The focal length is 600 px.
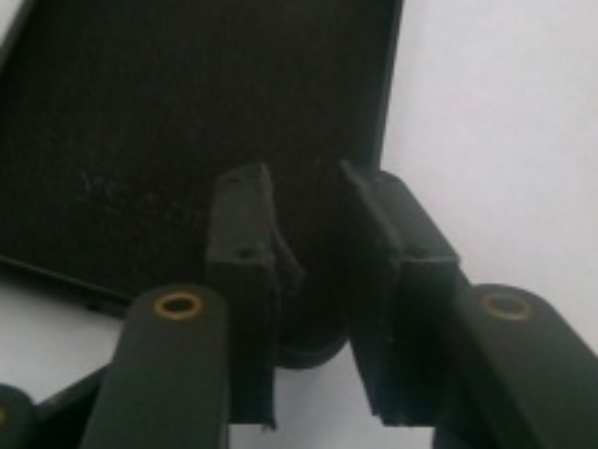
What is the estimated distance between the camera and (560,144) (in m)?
0.17

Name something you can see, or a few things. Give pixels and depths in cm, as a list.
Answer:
- case [183,84]: 12.5 cm

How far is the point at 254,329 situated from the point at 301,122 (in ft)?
0.23

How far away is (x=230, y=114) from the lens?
5.04 inches

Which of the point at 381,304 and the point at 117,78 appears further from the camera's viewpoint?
the point at 117,78

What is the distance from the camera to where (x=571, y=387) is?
0.06m

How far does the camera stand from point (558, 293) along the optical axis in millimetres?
152

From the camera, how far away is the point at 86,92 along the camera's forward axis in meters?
0.12

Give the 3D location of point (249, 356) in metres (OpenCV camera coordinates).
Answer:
(-0.006, 0.017, 0.076)

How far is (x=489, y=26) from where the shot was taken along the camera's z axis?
176mm

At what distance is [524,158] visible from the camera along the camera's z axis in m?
0.16

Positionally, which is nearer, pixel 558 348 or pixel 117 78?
pixel 558 348

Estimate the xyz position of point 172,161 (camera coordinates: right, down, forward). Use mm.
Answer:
(-26, -13, 119)

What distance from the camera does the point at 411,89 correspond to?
156 millimetres

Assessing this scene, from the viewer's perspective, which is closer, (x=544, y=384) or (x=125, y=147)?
(x=544, y=384)

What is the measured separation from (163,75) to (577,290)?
0.11 metres

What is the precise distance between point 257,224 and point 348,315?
2.4 cm
